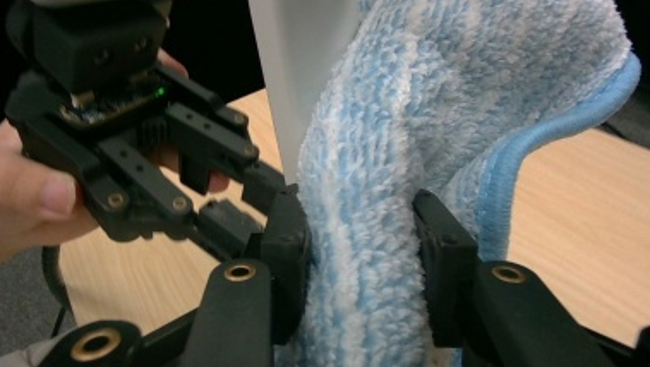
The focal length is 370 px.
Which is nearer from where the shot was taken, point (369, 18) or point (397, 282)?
point (397, 282)

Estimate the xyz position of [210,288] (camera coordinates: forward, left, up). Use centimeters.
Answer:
(6.4, 2.0, -1.8)

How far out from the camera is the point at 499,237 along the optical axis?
9.8 centimetres

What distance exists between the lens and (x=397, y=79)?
0.290ft

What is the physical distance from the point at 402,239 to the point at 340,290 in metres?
0.02

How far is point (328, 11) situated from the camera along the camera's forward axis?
3.50 inches

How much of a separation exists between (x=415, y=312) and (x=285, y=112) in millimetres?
56

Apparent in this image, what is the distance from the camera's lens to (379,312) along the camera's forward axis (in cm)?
7.1

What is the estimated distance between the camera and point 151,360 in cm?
6.2

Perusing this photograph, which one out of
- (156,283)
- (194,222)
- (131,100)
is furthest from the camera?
(156,283)

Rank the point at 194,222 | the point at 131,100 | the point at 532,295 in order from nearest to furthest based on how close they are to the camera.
1. the point at 532,295
2. the point at 194,222
3. the point at 131,100

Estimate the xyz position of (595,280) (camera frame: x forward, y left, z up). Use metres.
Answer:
(0.324, -0.235, -0.084)

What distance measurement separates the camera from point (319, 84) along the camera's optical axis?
9.5 centimetres

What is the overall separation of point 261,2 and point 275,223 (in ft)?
0.16

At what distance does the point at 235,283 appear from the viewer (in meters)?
0.07

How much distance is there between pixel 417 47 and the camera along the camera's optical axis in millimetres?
90

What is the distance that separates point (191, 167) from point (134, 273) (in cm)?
21.3

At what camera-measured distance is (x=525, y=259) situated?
342 mm

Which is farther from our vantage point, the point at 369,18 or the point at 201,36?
the point at 201,36

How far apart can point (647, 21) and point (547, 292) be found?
2.16m

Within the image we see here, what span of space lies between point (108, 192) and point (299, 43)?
0.10 metres

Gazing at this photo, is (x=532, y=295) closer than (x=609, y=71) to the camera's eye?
Yes

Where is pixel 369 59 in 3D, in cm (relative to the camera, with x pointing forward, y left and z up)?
(9.1, -1.1, 3.0)
